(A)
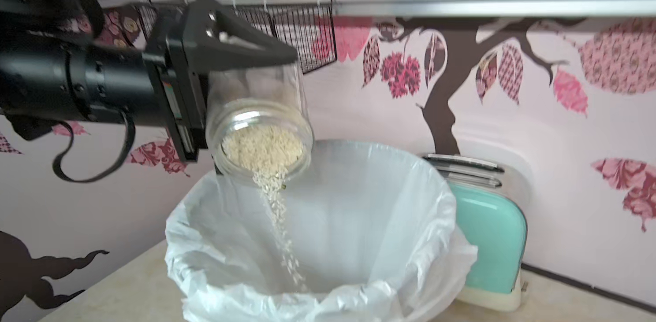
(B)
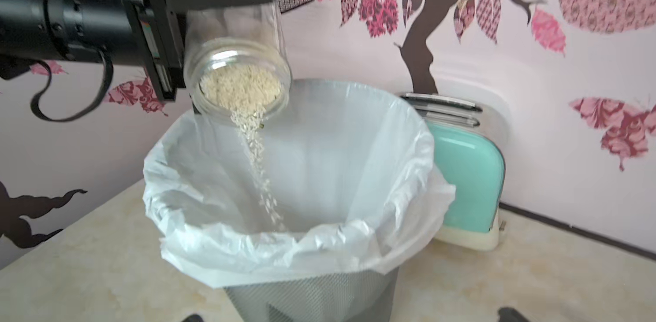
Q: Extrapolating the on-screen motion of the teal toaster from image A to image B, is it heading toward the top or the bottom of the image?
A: the top
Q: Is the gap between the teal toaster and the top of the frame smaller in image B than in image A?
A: yes
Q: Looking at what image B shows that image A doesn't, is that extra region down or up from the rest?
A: down
